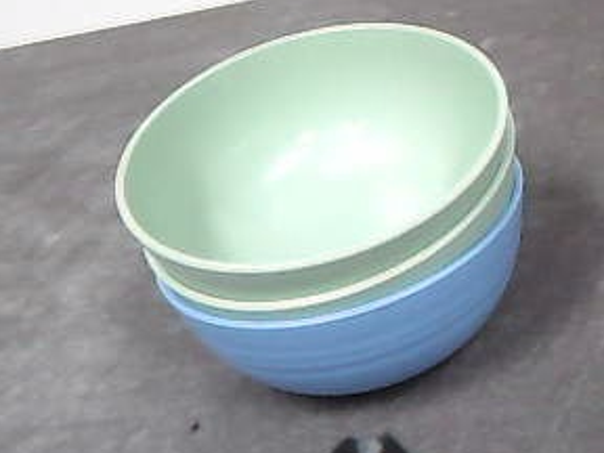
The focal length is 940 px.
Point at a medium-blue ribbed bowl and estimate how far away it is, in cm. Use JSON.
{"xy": [374, 344], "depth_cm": 29.4}
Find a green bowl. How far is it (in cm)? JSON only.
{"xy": [332, 149], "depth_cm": 37.7}
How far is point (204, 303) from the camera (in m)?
0.29
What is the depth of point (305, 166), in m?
0.38
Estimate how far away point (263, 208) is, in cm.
37.7
